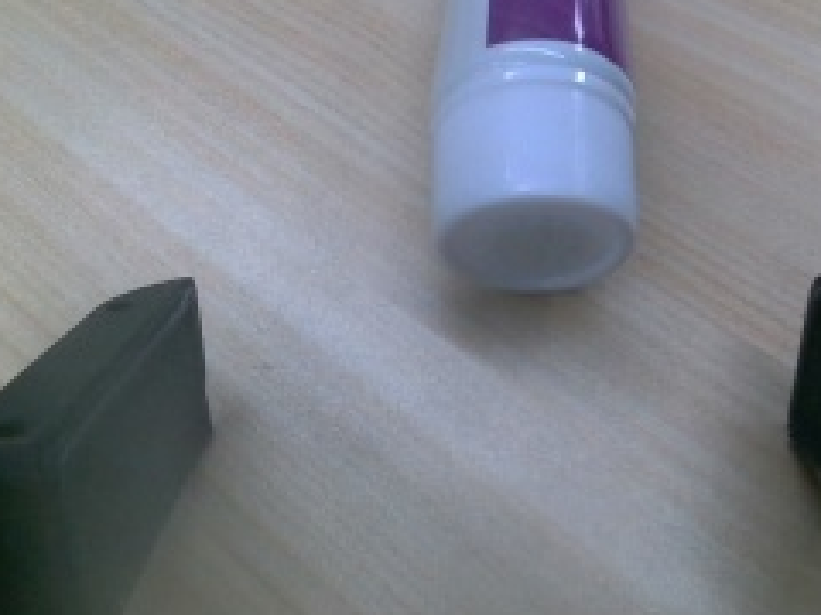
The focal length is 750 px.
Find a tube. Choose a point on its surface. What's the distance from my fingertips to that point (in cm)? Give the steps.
Where the fingertips would meet: at (492, 319), depth ≈ 11.2 cm
Tube: at (531, 83), depth ≈ 9.4 cm
Forward = object depth − fingertip depth = 9.4 − 11.2 = -1.8 cm
Right of the fingertips ≈ 0.4 cm
Down from the fingertips ≈ -3.1 cm
Distance = √(forward² + right² + down²) = √((-1.8)² + 0.4² + (-3.1)²) = 3.6 cm
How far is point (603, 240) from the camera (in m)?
0.10
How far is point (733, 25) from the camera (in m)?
0.14
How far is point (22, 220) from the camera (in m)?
0.12
